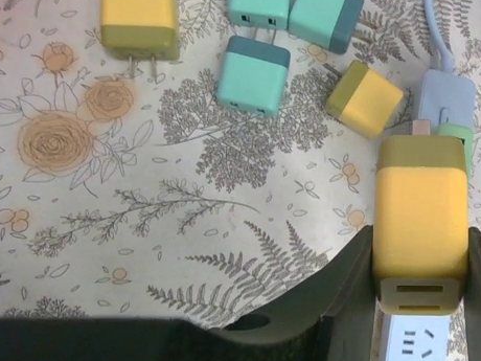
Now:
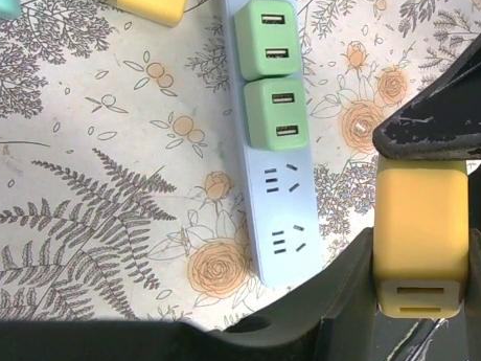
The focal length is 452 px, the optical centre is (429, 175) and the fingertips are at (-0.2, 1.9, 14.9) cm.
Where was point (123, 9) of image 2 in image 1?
[341, 121]
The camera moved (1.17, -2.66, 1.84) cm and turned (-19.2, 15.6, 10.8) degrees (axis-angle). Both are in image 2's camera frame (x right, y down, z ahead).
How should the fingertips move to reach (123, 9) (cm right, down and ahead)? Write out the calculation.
Same point in image 1: (341, 121)
Lens distortion: too large to triangulate
Depth: about 25.6 cm
Right of the camera: about -17.6 cm
Down from the camera: about -9.5 cm
Offset = (right, down, depth) - fingertips = (-17.6, -9.5, 25.6) - (-0.2, 1.9, 14.9) = (-17.4, -11.4, 10.7) cm
Would the fingertips close on that exact spot? no
